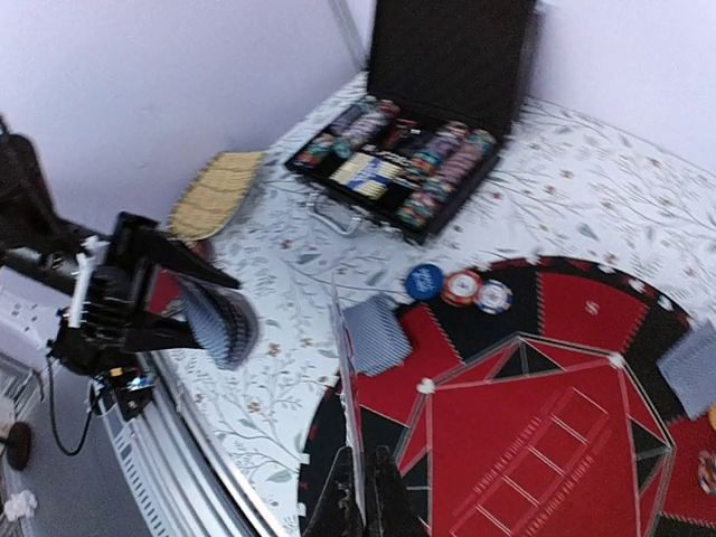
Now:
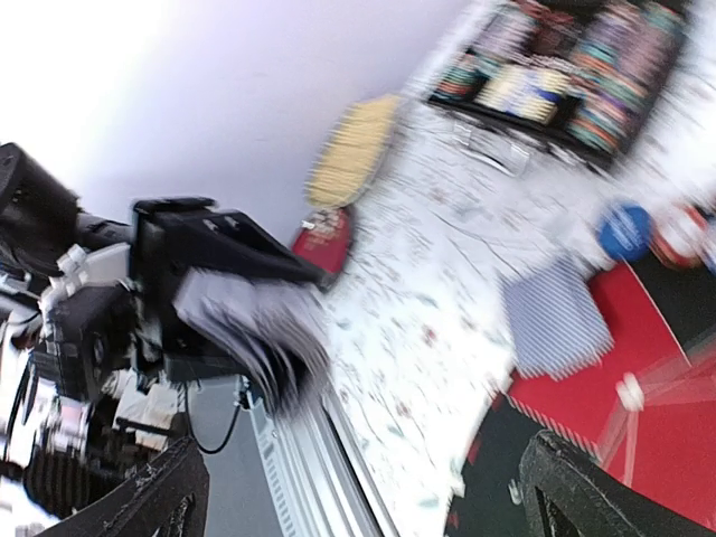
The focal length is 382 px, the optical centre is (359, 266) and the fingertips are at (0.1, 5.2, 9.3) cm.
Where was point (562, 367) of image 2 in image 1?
[375, 367]
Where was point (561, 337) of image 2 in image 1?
[374, 348]
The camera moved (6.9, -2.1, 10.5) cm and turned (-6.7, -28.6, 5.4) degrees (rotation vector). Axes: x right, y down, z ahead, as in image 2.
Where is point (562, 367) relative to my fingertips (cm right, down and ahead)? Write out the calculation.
Same point in image 1: (375, 367)
Lens distortion: too large to triangulate
Depth ≈ 24.7 cm
Right of the camera ≈ 14.9 cm
Down from the camera ≈ 7.4 cm
Offset = (right, down, depth) - fingertips = (14.9, 7.4, 24.7) - (0.1, 5.2, 9.3) = (14.8, 2.2, 15.4) cm
Would closing now pinch that exact spot? no
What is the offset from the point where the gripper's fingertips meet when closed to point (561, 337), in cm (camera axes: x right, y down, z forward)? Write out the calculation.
Same point in image 1: (374, 348)
Lens distortion: too large to triangulate
Depth ≈ 25.6 cm
Right of the camera ≈ 15.1 cm
Down from the camera ≈ 5.3 cm
Offset = (right, down, depth) - fingertips = (15.1, 5.3, 25.6) - (0.1, 5.2, 9.3) = (15.0, 0.1, 16.3) cm
Would closing now pinch that exact spot? no
